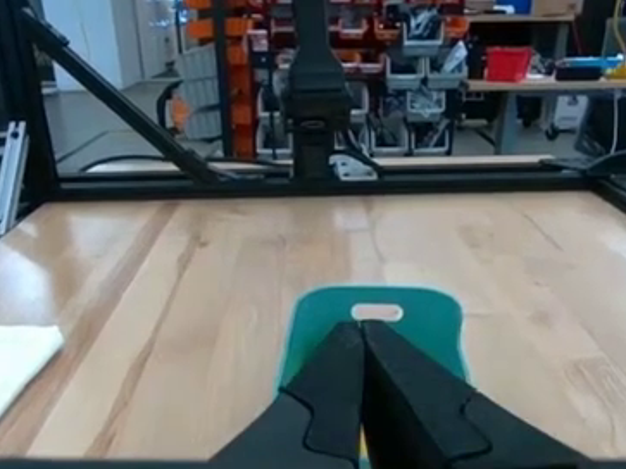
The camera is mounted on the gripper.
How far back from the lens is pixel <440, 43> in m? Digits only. 2.14
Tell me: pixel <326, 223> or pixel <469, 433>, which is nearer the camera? pixel <469, 433>
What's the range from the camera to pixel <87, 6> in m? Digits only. 4.55
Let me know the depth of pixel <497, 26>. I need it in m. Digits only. 3.52
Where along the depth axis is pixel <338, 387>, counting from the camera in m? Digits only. 0.08
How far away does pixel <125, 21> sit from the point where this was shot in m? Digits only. 4.65
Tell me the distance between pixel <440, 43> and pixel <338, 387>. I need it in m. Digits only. 2.24
